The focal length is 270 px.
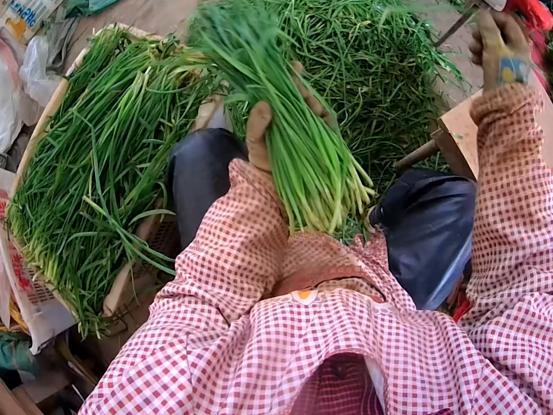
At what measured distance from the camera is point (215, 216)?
346 millimetres

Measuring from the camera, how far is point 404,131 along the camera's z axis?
832 millimetres

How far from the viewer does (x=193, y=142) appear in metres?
0.406

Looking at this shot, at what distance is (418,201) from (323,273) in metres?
0.240

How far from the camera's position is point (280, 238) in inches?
14.50

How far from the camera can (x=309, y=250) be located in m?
0.431

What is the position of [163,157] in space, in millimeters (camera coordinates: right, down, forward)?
(-202, -86, 449)

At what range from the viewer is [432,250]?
15.76 inches

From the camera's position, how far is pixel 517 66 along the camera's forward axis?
0.554ft

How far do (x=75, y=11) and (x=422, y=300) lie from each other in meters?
1.854

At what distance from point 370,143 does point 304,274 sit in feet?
1.885

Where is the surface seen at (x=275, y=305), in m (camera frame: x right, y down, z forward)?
(-0.002, 0.103, 0.274)

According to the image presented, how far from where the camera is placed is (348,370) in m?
0.192

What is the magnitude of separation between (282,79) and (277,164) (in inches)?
3.82

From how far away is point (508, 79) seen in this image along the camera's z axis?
0.178m

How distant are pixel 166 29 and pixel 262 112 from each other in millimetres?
1001

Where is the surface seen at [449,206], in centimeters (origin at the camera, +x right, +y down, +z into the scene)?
(30.4, 0.5, 41.2)

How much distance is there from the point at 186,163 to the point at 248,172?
12.0 centimetres
